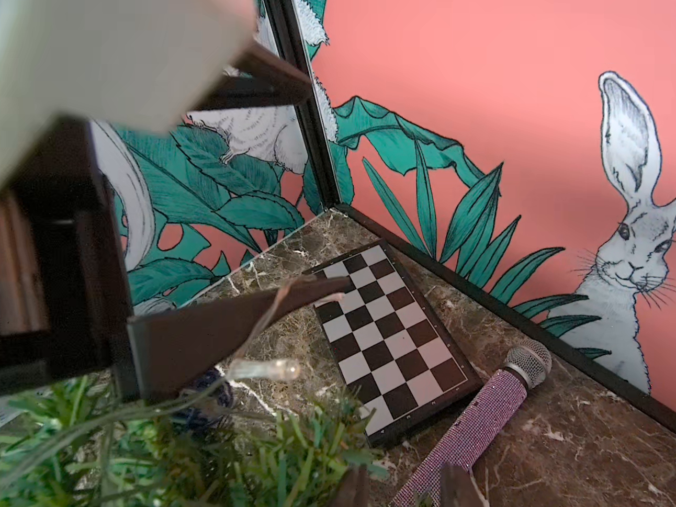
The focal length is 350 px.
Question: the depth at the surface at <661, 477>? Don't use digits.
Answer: Twenty-nine centimetres.

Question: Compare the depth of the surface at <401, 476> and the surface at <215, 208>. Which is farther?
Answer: The surface at <215, 208>.

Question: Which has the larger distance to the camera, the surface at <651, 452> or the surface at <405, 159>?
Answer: The surface at <405, 159>.

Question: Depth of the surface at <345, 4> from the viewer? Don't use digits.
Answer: Forty-eight centimetres.

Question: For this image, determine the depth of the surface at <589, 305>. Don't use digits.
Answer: Thirty-eight centimetres.

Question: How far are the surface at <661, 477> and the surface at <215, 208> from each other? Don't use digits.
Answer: Sixty-nine centimetres.

